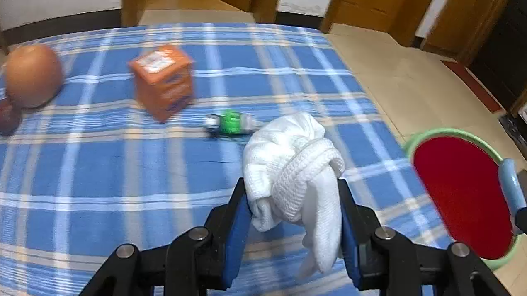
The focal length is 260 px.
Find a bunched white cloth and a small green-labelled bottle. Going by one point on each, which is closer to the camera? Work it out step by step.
Bunched white cloth: at (295, 165), depth ≈ 9.8 cm
Small green-labelled bottle: at (230, 124), depth ≈ 21.4 cm
Depths: 9.8 < 21.4
Closer: bunched white cloth
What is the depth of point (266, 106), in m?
0.262
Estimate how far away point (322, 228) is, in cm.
8.3
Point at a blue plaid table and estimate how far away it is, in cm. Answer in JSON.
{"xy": [91, 198], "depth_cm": 14.2}
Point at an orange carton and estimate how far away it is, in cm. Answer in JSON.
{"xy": [164, 80], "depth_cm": 18.7}
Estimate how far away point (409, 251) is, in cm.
6.4
